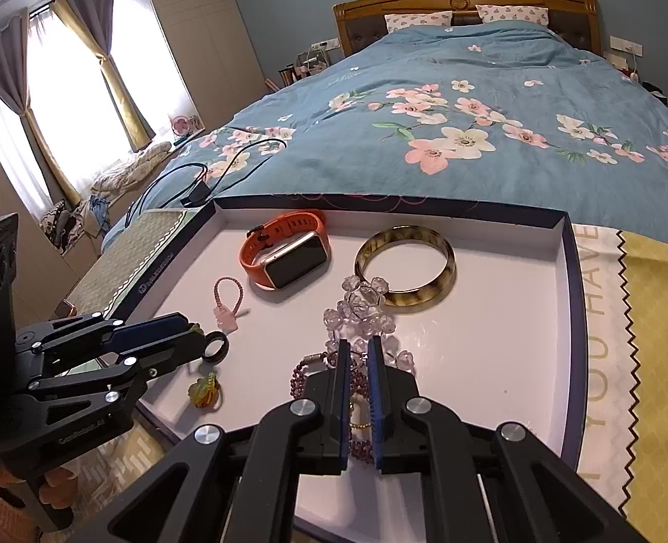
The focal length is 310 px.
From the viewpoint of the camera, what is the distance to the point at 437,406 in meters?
0.075

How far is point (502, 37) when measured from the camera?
1.050 meters

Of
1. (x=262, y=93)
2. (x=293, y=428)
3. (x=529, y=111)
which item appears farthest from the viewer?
(x=262, y=93)

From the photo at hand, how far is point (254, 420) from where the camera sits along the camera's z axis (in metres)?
0.147

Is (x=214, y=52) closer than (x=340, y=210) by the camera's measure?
No

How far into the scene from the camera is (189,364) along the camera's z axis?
7.33 inches

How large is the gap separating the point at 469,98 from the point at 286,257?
2.105 ft

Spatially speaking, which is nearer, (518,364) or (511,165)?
(518,364)

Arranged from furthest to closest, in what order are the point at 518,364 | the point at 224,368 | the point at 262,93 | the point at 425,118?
the point at 262,93
the point at 425,118
the point at 224,368
the point at 518,364

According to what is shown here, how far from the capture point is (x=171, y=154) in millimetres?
1964

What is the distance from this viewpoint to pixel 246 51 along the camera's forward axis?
86.33 inches

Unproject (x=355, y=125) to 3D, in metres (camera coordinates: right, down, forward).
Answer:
(0.036, -0.258, 0.496)

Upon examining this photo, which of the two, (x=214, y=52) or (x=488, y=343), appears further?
(x=214, y=52)

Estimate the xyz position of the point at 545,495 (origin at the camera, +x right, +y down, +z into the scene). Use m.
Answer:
(0.047, 0.052, 0.043)

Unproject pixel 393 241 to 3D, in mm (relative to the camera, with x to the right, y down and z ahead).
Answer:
(41, -20, 207)

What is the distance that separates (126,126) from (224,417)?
262.9cm

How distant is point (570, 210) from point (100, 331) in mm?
453

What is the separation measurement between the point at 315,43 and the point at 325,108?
73.32 inches

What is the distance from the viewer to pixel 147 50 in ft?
5.396

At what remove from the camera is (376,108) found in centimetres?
52.9

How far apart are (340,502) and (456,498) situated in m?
0.088

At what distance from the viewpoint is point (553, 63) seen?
2.834 feet

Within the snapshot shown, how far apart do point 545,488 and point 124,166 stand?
2471 mm
